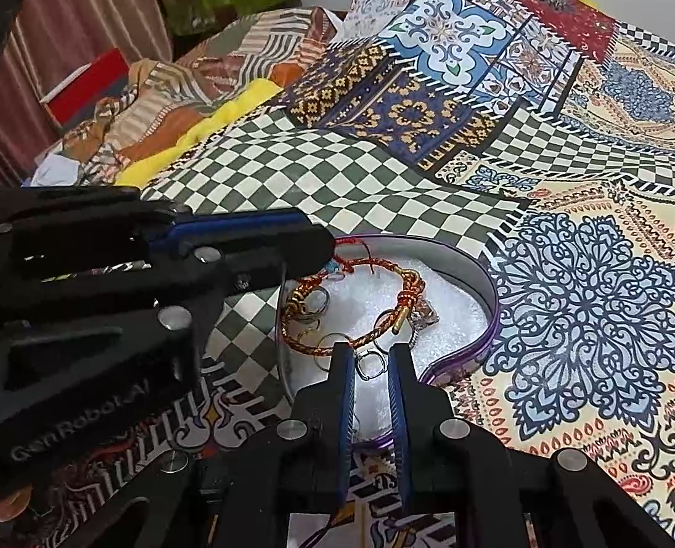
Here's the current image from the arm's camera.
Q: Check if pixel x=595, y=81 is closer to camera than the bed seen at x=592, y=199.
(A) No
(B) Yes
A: (A)
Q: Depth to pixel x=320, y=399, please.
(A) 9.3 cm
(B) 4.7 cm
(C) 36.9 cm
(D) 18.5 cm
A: (A)
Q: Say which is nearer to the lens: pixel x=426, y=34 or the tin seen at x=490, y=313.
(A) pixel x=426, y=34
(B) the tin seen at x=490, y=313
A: (B)
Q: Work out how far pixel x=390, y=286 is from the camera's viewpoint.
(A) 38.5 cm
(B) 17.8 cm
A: (B)
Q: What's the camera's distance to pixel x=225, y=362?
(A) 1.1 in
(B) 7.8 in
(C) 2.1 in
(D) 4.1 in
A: (B)
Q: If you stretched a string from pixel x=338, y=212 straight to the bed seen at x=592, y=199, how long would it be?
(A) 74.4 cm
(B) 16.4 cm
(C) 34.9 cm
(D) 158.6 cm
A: (B)
